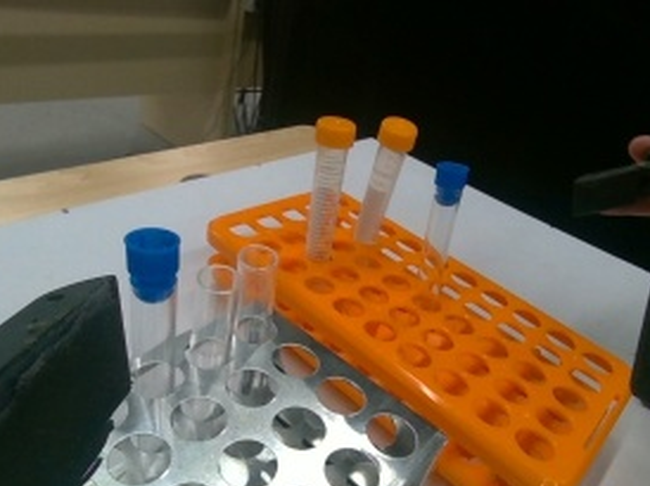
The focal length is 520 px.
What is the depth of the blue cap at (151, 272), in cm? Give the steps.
Physical span ≈ 2.3 cm
Edge pixels: (151, 228), (151, 302)
Span in pixels = 302 − 228 = 74 px
Distance from the camera = focal length × physical span ÷ span in pixels = 520 × 2.3 ÷ 74 = 16.2 cm
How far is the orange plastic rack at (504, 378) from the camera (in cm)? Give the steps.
Physical span ≈ 24.1 cm
Edge pixels: (209, 224), (592, 461)
Span in pixels = √((592 − 209)² + (461 − 224)²) = 450 px
Distance from the camera = focal length × physical span ÷ span in pixels = 520 × 24.1 ÷ 450 = 27.8 cm
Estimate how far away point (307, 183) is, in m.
0.510
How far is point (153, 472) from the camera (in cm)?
15.2
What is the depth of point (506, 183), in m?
1.180
